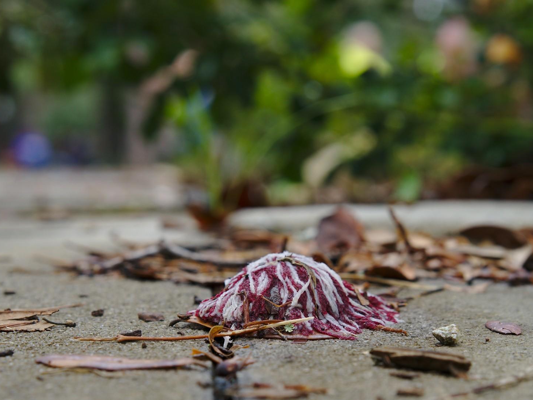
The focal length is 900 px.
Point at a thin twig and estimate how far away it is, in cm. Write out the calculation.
Position in the image: (199, 335)
Edges: (76, 339), (312, 317)
Size in the image = sqrt((312 - 76)**2 + (339 - 317)**2) = 237 px
Actual size ~ 7.3 cm
Distance = focal length * actual size / size in the image = 900 * 7.3 / 237 = 27.7 cm
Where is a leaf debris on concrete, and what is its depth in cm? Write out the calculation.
Position in the image: (112, 362)
Edges: (34, 360), (199, 363)
Size in the image = sqrt((199 - 34)**2 + (363 - 360)**2) = 165 px
Actual size ~ 4.6 cm
Distance = focal length * actual size / size in the image = 900 * 4.6 / 165 = 25.1 cm
